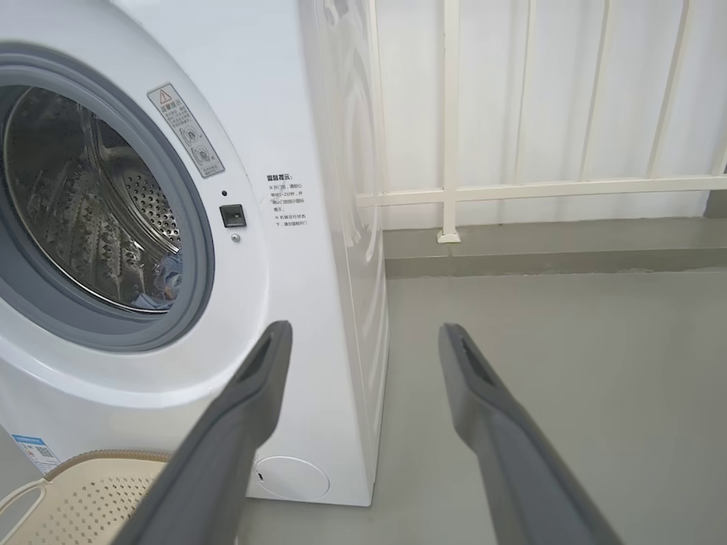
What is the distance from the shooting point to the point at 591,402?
66.9cm

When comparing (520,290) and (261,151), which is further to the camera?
(520,290)

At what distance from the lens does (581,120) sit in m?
0.97

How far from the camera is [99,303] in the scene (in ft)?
1.67

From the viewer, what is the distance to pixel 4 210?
1.442ft

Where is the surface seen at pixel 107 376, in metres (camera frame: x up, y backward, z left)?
(-0.139, -0.481, 0.340)

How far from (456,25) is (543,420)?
0.85 m

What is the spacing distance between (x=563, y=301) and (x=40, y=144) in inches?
42.87

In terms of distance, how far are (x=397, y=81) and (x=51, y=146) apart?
0.77 m

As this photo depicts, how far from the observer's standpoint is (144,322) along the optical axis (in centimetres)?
46.5

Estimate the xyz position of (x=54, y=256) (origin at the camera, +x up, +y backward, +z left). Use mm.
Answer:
(22, -506, 439)

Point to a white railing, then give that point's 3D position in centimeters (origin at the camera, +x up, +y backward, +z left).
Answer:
(551, 185), at (23.5, -101.4, -51.0)

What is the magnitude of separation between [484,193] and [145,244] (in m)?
0.84

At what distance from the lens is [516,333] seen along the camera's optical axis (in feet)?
2.79

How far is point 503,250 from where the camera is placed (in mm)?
1061

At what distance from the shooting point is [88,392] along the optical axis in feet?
1.59

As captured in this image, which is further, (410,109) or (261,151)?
(410,109)
